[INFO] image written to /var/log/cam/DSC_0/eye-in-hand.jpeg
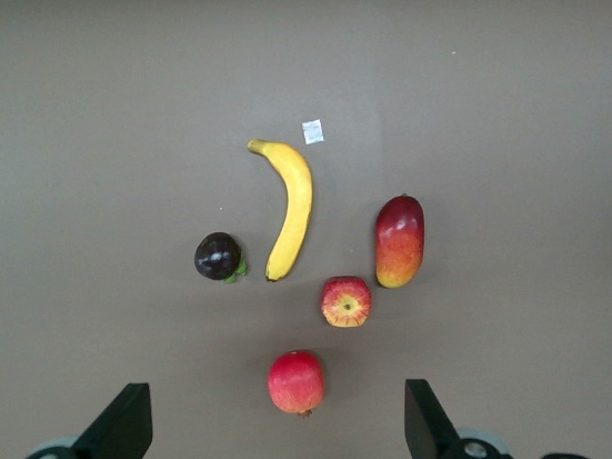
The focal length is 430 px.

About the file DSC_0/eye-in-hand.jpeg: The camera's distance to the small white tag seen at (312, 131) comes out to 58 centimeters.
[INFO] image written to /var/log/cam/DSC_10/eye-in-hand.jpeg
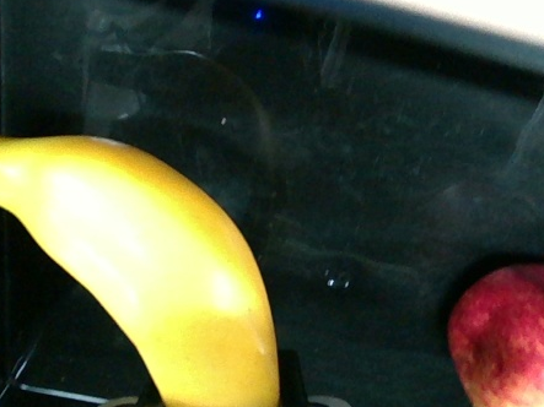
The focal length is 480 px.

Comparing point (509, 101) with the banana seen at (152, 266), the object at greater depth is point (509, 101).
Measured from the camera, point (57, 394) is 25 centimeters away.
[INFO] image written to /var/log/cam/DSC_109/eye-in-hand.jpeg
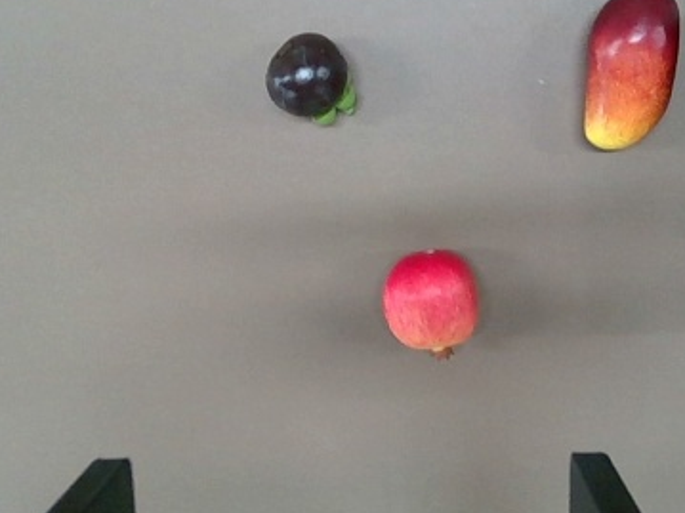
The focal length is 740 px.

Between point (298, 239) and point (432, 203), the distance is 12 centimeters.
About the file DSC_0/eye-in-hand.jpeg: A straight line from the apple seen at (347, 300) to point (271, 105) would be 28 centimeters long.
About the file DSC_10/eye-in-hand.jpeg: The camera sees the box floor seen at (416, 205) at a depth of 20 centimeters.
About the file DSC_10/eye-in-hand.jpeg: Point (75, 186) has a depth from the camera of 11 centimeters.
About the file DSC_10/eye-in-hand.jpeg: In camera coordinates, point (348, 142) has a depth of 18 centimeters.
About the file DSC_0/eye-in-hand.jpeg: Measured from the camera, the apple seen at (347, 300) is 54 centimeters away.
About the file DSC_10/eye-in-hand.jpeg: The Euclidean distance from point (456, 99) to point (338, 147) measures 5 centimeters.
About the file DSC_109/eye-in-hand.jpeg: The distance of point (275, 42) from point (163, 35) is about 9 centimeters.
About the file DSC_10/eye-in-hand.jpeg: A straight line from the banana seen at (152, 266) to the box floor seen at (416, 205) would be 12 centimeters long.
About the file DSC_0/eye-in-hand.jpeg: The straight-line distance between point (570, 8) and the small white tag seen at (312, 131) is 38 centimeters.
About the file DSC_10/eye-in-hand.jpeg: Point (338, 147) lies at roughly 18 centimeters from the camera.
